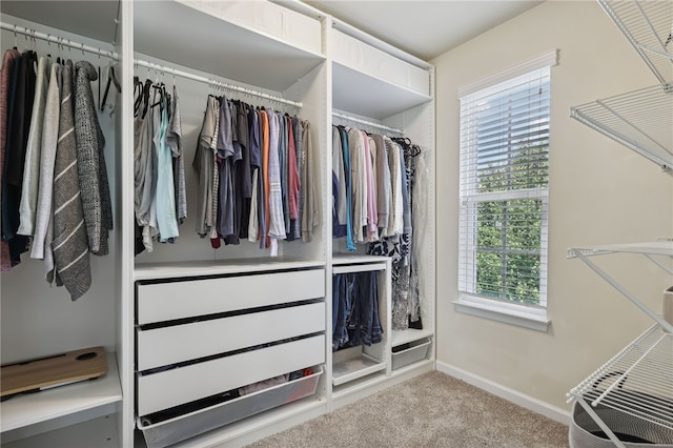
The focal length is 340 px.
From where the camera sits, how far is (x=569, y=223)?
1866 mm

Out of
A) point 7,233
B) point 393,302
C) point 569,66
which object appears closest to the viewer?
point 7,233

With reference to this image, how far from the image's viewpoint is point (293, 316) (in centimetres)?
185

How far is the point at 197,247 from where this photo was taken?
2082mm

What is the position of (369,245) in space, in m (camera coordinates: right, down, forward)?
(0.25, 0.16, 2.58)

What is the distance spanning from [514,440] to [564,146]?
5.19ft

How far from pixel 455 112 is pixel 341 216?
3.85 feet

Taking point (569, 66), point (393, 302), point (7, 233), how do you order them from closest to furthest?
point (7, 233)
point (569, 66)
point (393, 302)

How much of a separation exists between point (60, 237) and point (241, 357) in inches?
36.7

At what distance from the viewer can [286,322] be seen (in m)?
1.82

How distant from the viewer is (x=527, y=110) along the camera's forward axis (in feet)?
6.83

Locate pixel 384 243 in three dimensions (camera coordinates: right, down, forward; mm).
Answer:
(354, 144, 2494)

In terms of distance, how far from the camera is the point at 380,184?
229 cm

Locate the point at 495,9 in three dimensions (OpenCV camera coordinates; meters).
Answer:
(0.96, -1.29, 2.04)

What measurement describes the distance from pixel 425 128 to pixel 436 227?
0.77m

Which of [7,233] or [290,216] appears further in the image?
[290,216]

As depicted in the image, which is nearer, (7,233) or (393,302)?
(7,233)

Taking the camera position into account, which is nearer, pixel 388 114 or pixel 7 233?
pixel 7 233

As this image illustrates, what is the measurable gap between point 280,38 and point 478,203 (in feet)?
5.36

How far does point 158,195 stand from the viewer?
60.7 inches

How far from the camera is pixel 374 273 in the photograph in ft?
7.61

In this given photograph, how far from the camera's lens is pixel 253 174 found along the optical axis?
1.83 m

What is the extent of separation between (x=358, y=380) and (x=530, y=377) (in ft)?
3.42
